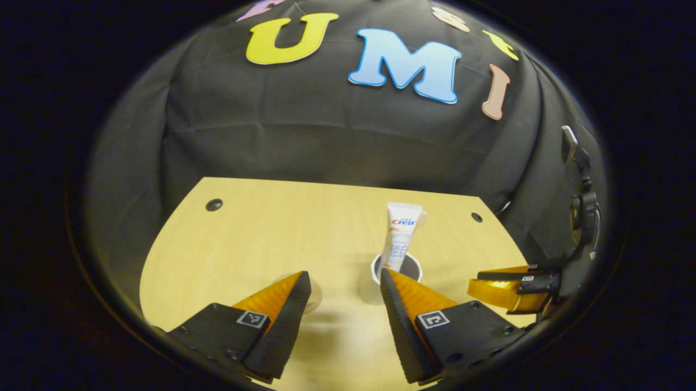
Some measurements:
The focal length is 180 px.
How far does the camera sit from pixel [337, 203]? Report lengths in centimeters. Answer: 50.9 centimeters.
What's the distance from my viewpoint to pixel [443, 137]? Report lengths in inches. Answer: 21.5 inches.
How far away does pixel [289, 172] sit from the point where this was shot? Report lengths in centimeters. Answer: 65.0 centimeters.
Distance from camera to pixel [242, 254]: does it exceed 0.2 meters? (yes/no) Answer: Yes.
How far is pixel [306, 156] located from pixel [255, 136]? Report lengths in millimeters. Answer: 217 millimeters.
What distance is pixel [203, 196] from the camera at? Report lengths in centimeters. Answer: 43.8 centimeters.
